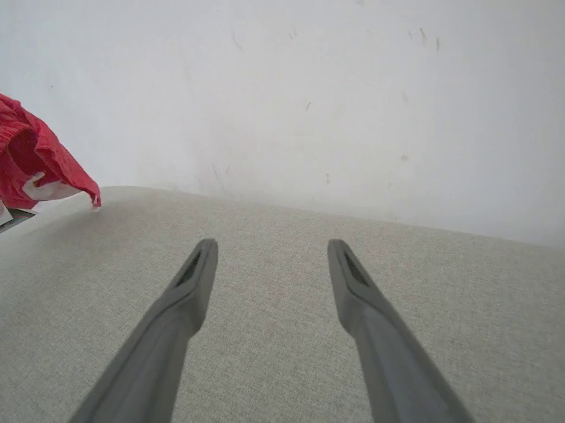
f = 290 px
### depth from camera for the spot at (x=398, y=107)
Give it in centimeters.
Roughly 42.7 centimeters from the viewpoint.

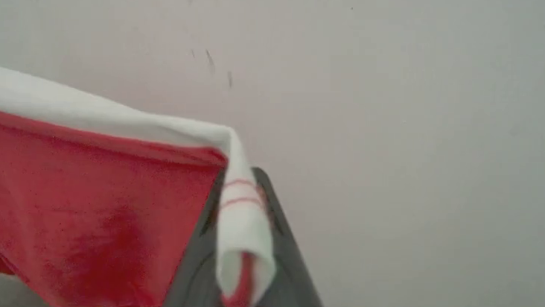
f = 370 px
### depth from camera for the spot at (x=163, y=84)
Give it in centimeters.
Roughly 31.6 centimeters from the viewpoint.

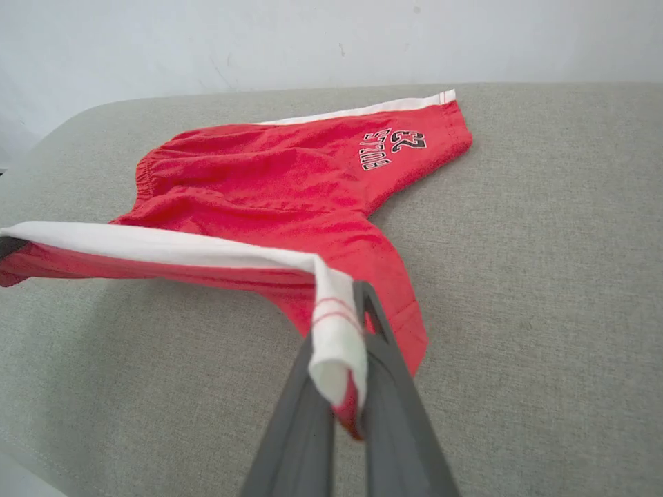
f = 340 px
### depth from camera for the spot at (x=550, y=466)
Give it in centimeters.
Roughly 15.7 centimeters from the viewpoint.

